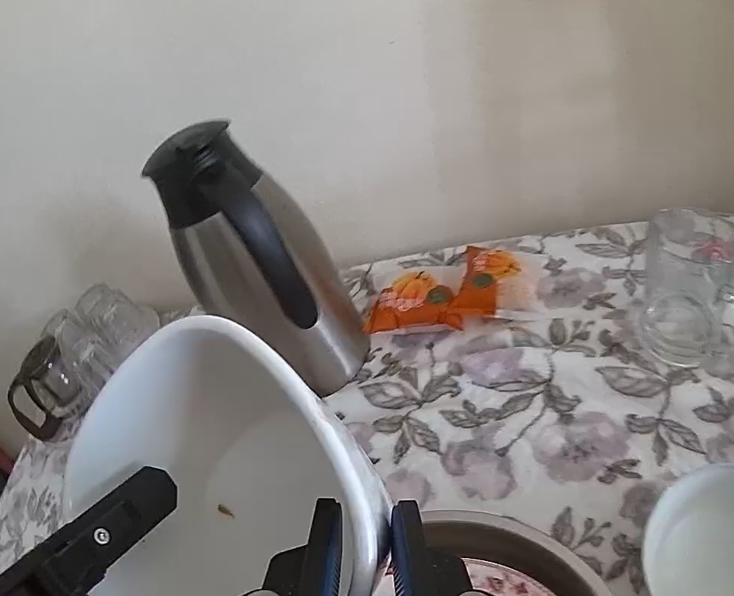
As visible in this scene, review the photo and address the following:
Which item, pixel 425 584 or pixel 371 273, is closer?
pixel 425 584

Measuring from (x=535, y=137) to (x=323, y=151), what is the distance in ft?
0.806

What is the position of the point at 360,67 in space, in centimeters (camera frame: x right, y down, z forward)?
(-0.6, -25.6, 47.0)

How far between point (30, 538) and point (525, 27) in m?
0.853

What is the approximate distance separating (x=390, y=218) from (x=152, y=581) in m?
0.510

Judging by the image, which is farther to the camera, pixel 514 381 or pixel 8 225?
pixel 8 225

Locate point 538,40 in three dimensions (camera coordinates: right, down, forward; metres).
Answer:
(0.179, -0.284, 0.423)

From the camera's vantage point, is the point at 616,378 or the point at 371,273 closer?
the point at 616,378

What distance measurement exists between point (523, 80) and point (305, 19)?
23.9 centimetres

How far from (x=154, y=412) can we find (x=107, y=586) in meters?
0.063

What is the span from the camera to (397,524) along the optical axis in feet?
0.317

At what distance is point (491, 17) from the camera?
416 millimetres

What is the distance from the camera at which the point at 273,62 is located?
47.2 centimetres

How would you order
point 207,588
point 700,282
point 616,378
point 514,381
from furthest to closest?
1. point 514,381
2. point 616,378
3. point 700,282
4. point 207,588

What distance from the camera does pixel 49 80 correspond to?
0.481m

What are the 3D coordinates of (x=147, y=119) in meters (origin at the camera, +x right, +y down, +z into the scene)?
(-0.274, -0.241, 0.523)

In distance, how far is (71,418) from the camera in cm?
58.2

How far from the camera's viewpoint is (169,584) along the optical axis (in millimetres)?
131

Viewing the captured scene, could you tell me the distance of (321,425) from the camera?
0.335ft

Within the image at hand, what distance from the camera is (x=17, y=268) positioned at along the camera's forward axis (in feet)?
2.285

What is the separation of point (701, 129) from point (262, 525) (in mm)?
605

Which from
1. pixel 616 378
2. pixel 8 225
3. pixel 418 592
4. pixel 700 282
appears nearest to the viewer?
pixel 418 592

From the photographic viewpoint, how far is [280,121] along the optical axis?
51.9 centimetres
